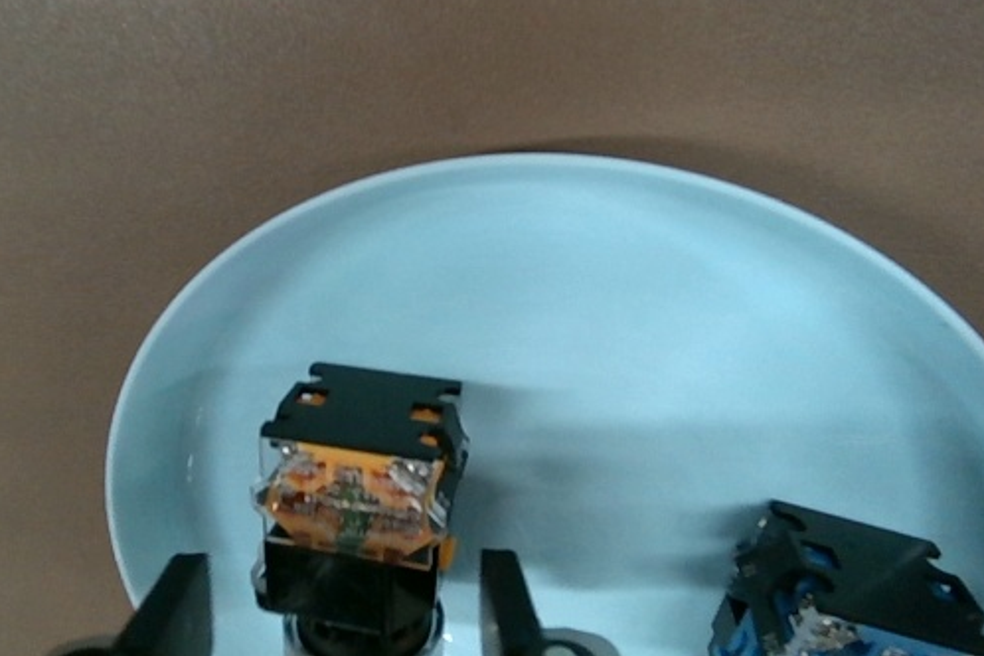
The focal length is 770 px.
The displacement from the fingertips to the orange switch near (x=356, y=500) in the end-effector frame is 3 mm to the right, 28 mm up and 24 mm back.
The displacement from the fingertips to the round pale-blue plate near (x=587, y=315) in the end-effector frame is 46 mm to the right, 61 mm up and 18 mm back.
